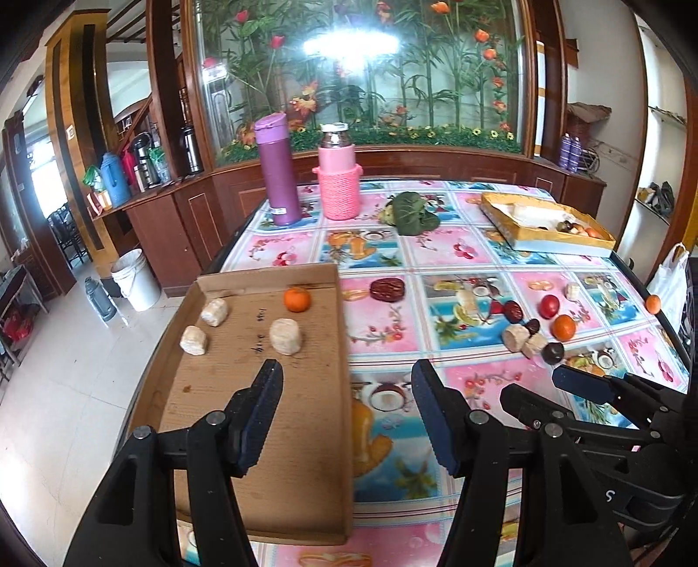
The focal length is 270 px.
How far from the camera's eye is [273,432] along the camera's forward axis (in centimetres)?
20.8

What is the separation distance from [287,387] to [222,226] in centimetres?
146.2

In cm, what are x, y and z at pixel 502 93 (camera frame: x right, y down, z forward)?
(85.6, -111.0, 98.3)

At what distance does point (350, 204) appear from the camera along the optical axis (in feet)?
1.622

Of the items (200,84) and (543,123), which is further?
(543,123)

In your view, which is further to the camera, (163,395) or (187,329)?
(187,329)

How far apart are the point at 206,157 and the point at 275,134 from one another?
1111 mm

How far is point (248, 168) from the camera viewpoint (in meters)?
1.224

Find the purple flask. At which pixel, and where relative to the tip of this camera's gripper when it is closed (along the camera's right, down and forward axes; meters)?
(279, 172), offset (-0.128, -0.261, 0.325)

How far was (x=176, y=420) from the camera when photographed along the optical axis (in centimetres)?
21.3

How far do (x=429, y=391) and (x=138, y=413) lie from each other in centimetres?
26.8

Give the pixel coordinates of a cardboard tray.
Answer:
(217,405)

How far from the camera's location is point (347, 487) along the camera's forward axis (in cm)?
14.9

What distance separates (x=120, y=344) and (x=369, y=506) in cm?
189.7

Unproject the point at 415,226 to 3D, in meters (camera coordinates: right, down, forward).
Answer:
(0.118, -0.117, 0.448)

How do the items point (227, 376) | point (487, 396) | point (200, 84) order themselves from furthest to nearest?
point (200, 84) > point (227, 376) > point (487, 396)

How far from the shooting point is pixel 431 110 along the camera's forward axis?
3.656ft

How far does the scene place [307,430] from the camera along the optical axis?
0.687ft

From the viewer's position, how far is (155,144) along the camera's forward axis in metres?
1.144
